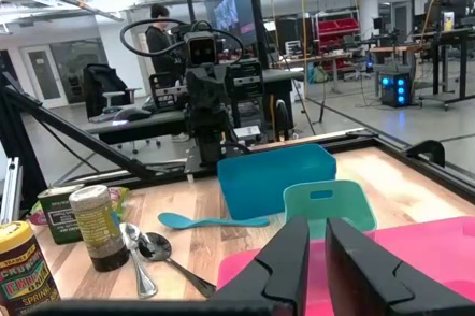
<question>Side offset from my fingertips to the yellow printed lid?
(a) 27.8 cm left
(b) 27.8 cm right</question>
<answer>a</answer>
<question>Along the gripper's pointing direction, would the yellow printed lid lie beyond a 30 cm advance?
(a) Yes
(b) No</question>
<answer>b</answer>
